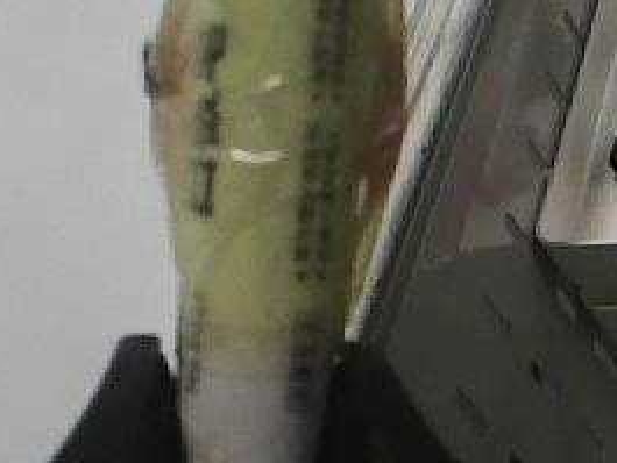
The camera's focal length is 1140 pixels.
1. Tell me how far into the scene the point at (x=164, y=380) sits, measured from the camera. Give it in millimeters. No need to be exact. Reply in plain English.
Looking through the camera, the point at (x=164, y=380) is about 103 mm away.
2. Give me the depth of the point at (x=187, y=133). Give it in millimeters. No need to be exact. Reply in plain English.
The z-distance from the camera to the point at (x=187, y=133) is 94 mm.
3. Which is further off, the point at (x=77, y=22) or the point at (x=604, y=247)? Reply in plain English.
In this photo, of the point at (x=77, y=22) and the point at (x=604, y=247), the more distant one is the point at (x=604, y=247).
